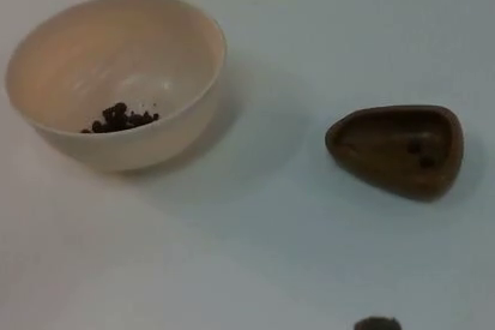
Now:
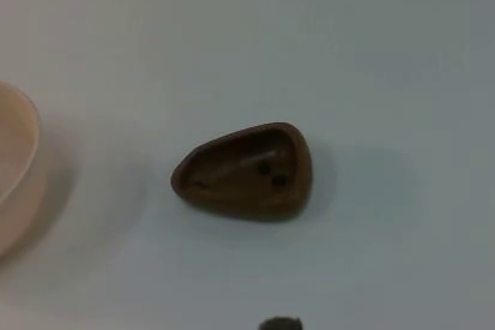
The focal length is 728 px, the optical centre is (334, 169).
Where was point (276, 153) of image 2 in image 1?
[430, 135]
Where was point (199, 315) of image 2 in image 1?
[323, 265]
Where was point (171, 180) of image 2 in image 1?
[326, 136]
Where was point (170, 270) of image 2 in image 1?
[306, 218]
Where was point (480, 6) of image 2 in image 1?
out of view
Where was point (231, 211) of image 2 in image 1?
[375, 179]
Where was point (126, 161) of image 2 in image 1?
[288, 109]
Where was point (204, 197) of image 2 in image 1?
[353, 159]
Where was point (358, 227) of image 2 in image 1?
[494, 226]
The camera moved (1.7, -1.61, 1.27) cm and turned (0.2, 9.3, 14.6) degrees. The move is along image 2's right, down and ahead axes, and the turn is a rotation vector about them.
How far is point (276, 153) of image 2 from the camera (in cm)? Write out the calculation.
Same point in image 1: (430, 135)
Lens distortion: small
With the camera's turn undone = (430, 135) rotated by (-0.2, -9.3, -14.6) degrees = (301, 130)
Shift in x = 301 - 276 = 25 px
Pixels from centre = 301 - 334 = -33 px
Depth = (focal length * move right - pixels from centre * move ahead) / shift = (728 * 1.7 - (-33) * 1.27) / 25 = (1237.6 - (-41.91)) / 25 = 1279.51 / 25 = 51.2 cm
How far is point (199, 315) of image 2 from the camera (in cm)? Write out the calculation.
Same point in image 1: (323, 265)
Lens distortion: small
With the camera's turn undone = (323, 265) rotated by (-0.2, -9.3, -14.6) degrees = (230, 284)
Shift in x = 230 - 199 = 31 px
Pixels from centre = 230 - 334 = -104 px
Depth = (focal length * move right - pixels from centre * move ahead) / shift = (728 * 1.7 - (-104) * 1.27) / 31 = (1237.6 - (-132.08)) / 31 = 1369.68 / 31 = 44.2 cm
